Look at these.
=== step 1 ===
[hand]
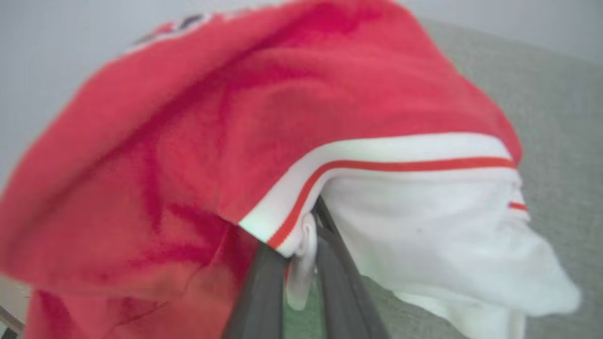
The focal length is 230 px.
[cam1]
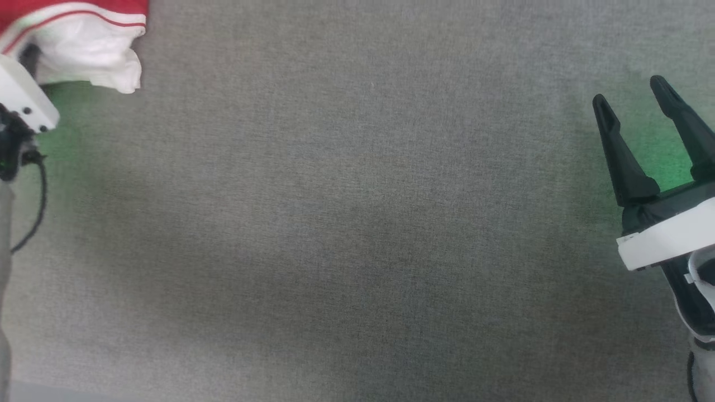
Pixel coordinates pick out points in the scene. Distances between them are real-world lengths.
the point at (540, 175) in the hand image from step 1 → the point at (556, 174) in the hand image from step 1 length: 1.2 cm
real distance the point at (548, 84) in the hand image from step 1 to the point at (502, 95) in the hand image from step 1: 4.7 cm
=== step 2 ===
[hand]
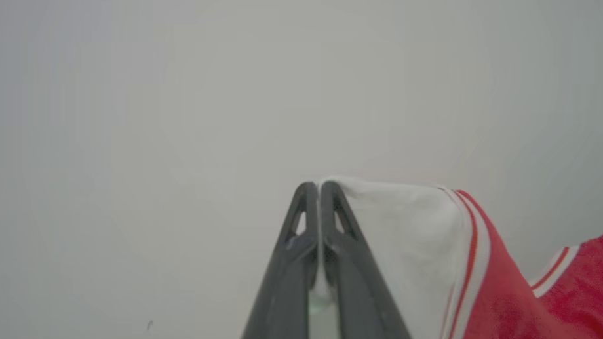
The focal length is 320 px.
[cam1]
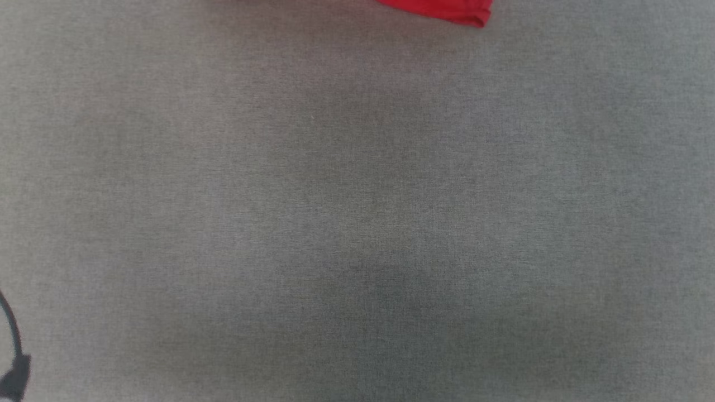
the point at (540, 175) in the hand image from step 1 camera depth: 14.6 cm
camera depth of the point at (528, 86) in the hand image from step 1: 18.0 cm
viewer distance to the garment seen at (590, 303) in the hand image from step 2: 23.7 cm
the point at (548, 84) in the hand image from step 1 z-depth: 18.1 cm
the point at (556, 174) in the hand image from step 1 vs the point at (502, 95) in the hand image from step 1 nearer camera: the point at (556, 174) in the hand image from step 1
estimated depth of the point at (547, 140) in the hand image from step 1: 15.7 cm
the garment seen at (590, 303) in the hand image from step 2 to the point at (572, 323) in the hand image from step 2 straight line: 2.3 cm
